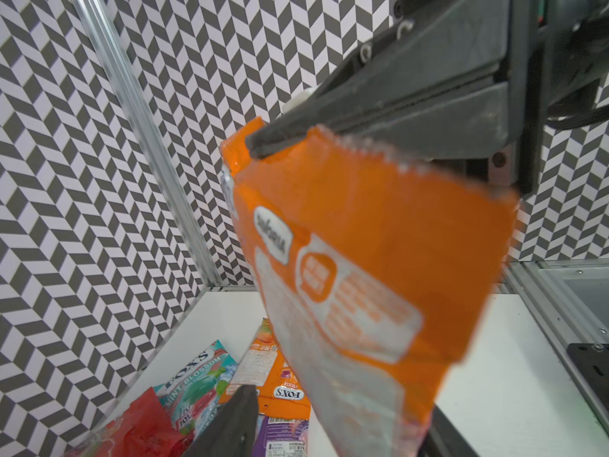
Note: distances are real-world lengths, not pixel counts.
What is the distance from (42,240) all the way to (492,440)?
0.637 metres

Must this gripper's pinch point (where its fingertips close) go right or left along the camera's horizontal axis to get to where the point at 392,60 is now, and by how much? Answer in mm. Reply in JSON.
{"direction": "right", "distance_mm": 21}

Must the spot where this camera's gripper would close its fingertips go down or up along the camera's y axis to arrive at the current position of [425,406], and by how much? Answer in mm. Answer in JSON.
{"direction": "up", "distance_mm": 23}

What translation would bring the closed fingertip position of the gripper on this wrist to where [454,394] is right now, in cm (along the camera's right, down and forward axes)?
(20.7, 16.4, 24.8)

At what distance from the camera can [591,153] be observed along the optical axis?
1.339 feet

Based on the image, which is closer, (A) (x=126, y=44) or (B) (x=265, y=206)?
(B) (x=265, y=206)

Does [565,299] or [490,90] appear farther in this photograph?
[565,299]

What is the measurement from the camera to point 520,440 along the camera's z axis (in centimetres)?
28.2

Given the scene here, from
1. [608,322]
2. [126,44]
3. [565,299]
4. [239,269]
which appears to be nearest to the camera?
[608,322]

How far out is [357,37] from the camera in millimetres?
410

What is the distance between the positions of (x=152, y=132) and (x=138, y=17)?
0.173 metres

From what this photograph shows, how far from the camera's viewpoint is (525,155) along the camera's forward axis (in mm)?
103

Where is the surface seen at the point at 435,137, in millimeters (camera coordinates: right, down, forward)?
(43, -28, 84)

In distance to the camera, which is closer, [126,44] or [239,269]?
[126,44]

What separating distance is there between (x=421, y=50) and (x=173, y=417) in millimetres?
127

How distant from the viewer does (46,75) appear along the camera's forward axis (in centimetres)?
40.4

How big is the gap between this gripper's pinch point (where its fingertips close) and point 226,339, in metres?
0.462

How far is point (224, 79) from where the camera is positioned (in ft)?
1.585

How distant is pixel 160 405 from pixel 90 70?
0.516 metres

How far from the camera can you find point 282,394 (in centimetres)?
36.3

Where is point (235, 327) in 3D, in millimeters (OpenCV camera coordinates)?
(-141, 193, 523)

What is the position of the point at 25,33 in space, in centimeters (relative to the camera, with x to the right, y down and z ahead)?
(-38.0, -24.7, 39.0)

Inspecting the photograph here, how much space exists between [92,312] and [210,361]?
0.200 m

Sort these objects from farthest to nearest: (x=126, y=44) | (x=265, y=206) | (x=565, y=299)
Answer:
(x=126, y=44)
(x=565, y=299)
(x=265, y=206)

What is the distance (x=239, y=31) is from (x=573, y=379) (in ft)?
2.281

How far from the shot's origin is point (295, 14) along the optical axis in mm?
417

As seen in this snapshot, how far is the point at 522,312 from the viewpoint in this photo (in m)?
0.428
